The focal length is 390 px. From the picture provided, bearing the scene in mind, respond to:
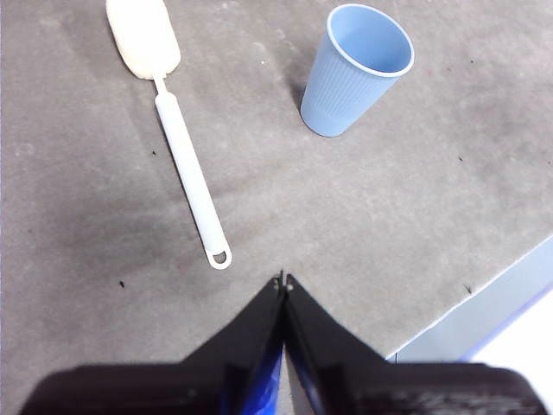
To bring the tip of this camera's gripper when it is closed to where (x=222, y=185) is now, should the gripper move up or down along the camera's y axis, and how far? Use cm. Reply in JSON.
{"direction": "up", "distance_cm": 4.8}

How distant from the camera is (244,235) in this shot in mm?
341

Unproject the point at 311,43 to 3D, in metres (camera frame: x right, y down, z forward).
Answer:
(0.034, -0.200, 0.478)

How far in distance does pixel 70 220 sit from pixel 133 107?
12.2 cm

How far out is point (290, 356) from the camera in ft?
0.351

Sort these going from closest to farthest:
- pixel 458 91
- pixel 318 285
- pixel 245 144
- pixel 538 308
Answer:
1. pixel 318 285
2. pixel 245 144
3. pixel 538 308
4. pixel 458 91

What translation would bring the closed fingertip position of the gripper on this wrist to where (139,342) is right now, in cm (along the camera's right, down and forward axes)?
(-10.2, 6.9, 14.9)

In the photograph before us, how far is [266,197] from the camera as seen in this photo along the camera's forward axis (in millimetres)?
364

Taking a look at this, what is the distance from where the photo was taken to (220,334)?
0.296 feet

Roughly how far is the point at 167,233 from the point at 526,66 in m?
0.588

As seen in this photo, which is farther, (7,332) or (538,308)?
(538,308)

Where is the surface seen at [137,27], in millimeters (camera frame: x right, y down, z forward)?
(-128, -160, 348)

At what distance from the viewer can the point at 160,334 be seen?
0.288 metres

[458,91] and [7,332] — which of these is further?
[458,91]

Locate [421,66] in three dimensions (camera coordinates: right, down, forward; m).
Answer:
(0.182, -0.187, 0.519)

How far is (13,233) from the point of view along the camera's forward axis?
0.951 ft

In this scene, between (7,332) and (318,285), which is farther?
(318,285)

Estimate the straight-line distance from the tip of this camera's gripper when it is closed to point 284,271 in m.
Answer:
0.207

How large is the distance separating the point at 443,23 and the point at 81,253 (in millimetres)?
567

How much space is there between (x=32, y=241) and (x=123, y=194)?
73mm

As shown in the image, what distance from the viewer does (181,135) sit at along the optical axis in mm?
344

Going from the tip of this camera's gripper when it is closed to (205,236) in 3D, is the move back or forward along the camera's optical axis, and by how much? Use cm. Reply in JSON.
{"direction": "forward", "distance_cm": 19.0}

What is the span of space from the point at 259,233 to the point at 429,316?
6.82 inches

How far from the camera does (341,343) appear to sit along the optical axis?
0.086 meters

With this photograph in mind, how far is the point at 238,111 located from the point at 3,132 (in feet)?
0.665

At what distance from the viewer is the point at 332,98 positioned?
0.358 m

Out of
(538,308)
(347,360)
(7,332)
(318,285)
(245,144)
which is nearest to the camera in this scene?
(347,360)
